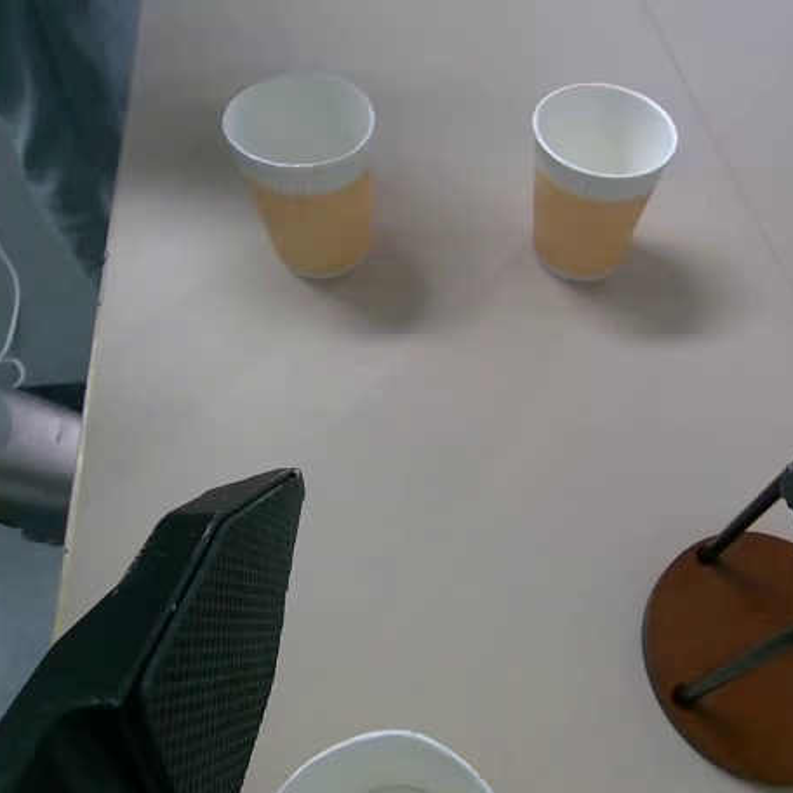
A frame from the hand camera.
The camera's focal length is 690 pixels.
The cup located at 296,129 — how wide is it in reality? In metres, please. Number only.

0.062

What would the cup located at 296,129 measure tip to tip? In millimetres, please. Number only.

99

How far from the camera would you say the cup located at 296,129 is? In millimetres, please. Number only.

359

